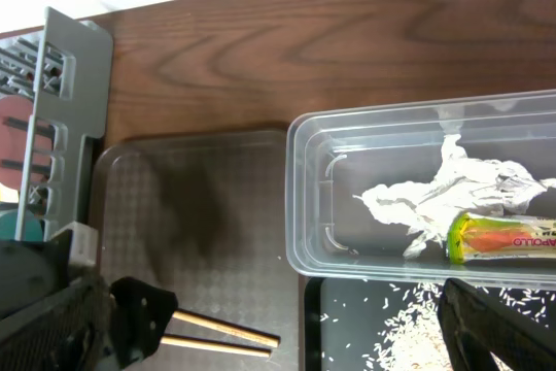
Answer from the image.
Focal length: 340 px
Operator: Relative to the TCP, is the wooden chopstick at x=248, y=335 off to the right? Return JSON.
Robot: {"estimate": false}
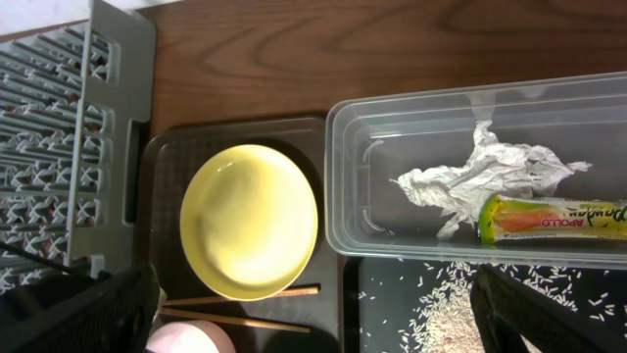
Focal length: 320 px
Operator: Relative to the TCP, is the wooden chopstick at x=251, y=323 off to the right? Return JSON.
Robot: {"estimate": false}
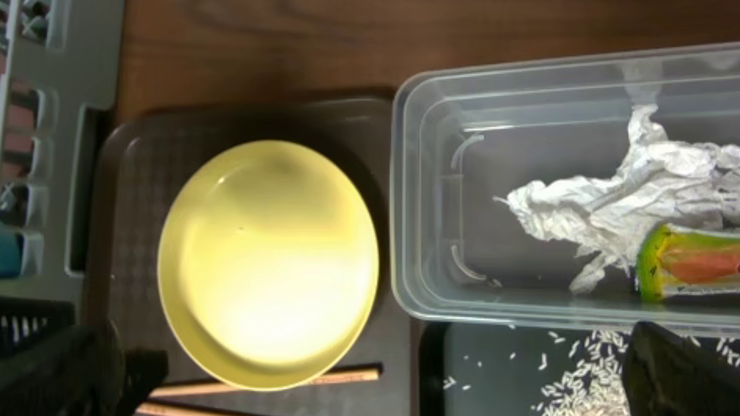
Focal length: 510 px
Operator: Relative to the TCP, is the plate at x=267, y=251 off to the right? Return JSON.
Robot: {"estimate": false}
